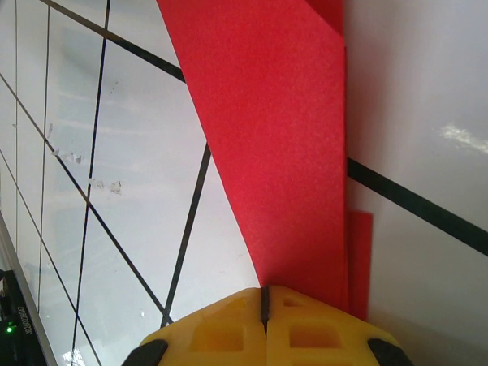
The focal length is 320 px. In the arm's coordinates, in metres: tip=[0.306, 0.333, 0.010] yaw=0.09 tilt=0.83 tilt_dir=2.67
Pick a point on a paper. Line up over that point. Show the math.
Paper: at (268, 135)
Where the gripper would land: (276, 301)
Gap right in the picture ~ 0.006 m (measured parallel to the ground, though from here the point appears left of the landing spot)
Gap up in the picture ~ 0.049 m
Picture right, in the arm's axes = (cos(yaw), sin(yaw)) = (cos(0.09), sin(0.09)) = (0.996, 0.090)
Picture up, in the arm's axes = (-sin(yaw), cos(yaw)) = (-0.090, 0.996)
Move = gap right * picture right + gap up * picture up = 0.006 * (0.996, 0.090) + 0.049 * (-0.090, 0.996) = (0.002, 0.049) m
Goal = tip + move = (0.306, 0.333) + (0.002, 0.049) = (0.308, 0.382) m
Distance to move = sqrt(0.002**2 + 0.049**2) = 0.049 m
Lined up before the move (within 0.02 m)? 0.049 >= 0.02, so no
